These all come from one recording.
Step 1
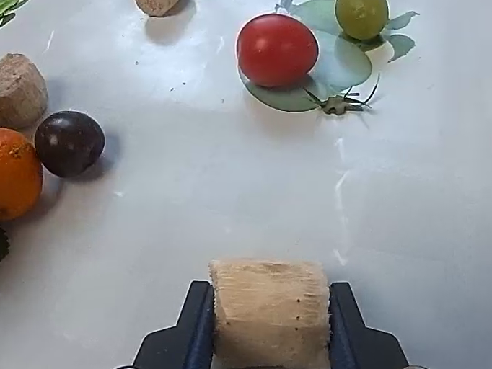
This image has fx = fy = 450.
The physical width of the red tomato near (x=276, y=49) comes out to 3.4 cm.
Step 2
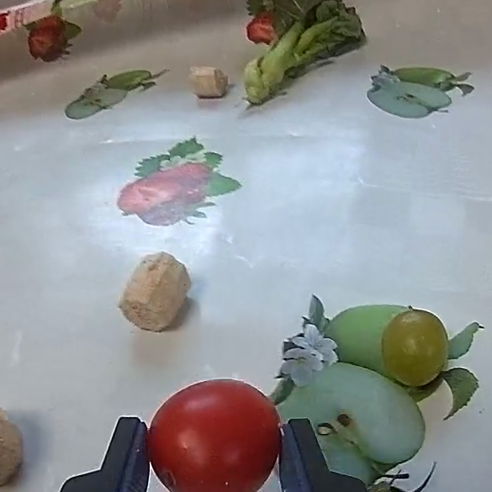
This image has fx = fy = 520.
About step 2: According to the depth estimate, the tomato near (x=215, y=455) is 11.0 cm from the camera.
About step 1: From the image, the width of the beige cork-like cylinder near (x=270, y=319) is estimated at 2.8 cm.
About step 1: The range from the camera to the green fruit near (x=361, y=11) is 18.9 cm.
